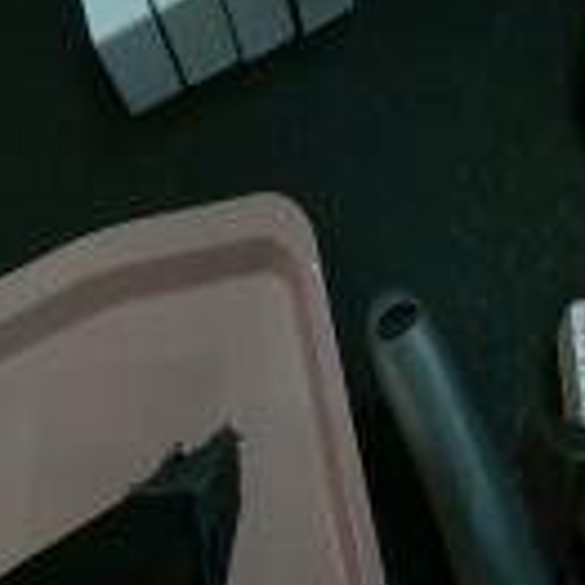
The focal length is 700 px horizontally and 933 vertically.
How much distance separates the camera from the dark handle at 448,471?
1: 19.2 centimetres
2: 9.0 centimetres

1

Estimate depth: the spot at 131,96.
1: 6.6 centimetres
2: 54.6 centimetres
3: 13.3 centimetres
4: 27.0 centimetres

4

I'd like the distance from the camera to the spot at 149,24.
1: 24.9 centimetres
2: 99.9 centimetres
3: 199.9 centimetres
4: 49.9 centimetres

1

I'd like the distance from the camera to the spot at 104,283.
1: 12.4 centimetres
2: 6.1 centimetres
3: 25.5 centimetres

3

